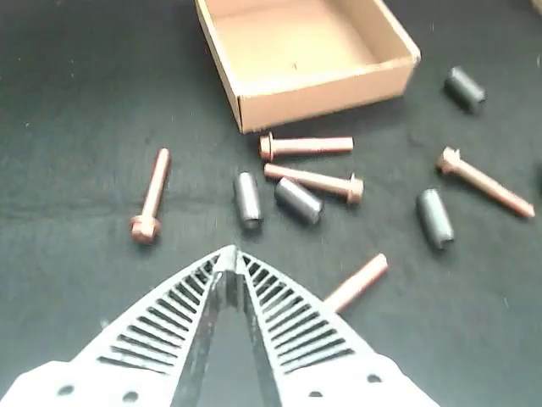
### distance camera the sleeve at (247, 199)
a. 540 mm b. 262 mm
b

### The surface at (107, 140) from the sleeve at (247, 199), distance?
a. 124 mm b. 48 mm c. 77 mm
a

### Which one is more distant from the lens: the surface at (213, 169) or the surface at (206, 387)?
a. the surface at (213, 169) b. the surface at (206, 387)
a

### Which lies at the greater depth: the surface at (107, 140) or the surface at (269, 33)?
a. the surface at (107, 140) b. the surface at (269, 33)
b

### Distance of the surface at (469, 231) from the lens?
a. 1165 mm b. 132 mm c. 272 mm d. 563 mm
c

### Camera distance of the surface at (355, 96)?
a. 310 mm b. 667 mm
a

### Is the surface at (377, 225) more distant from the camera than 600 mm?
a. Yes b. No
b

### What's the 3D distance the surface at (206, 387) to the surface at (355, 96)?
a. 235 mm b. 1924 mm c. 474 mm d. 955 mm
a

